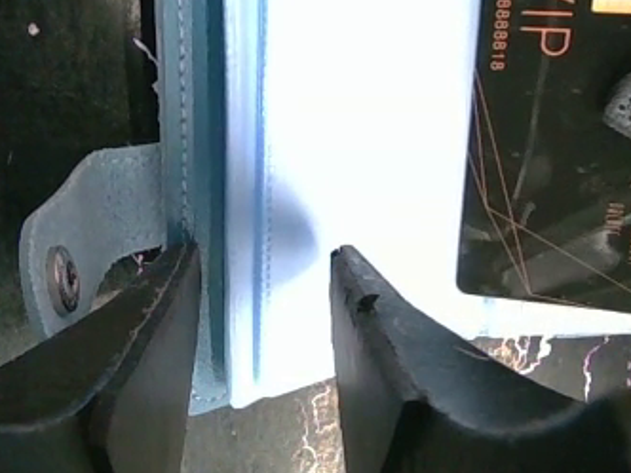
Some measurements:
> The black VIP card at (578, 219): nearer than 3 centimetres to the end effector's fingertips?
No.
